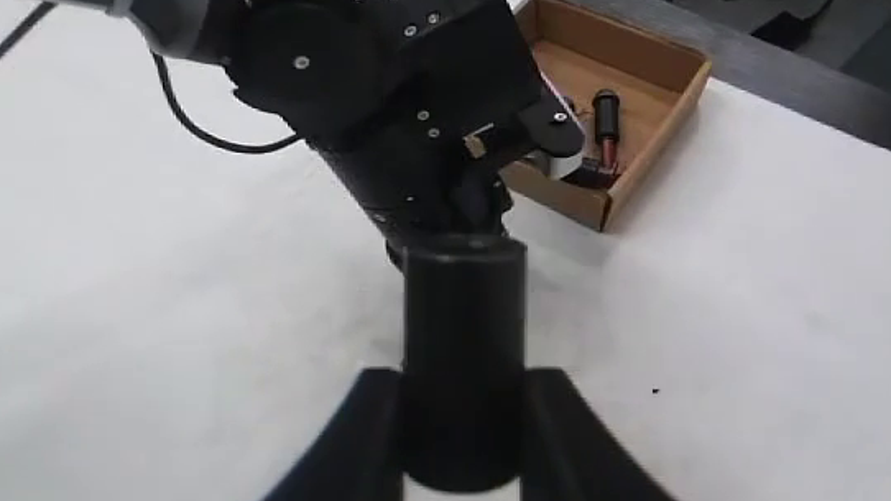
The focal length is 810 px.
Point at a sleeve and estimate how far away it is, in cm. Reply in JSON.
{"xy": [462, 340], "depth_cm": 11.2}
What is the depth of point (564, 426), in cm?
9.7
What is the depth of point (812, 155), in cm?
58.0
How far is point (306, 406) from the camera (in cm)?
47.9
